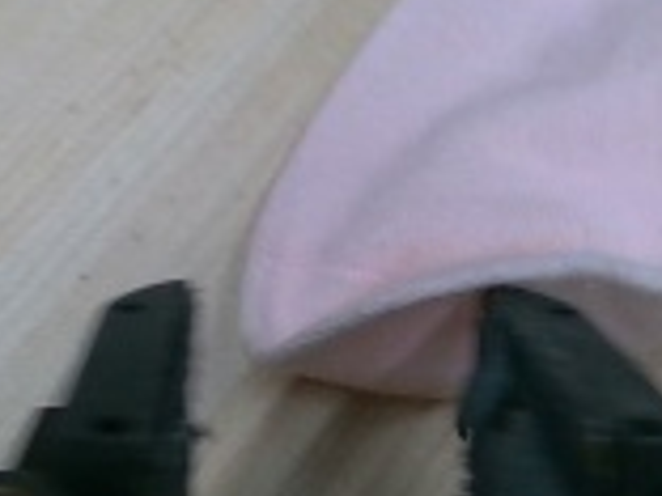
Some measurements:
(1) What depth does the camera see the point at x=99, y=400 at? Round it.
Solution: 3 inches
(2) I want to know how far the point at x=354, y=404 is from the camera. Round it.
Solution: 5 inches
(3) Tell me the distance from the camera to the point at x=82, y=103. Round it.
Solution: 6 inches
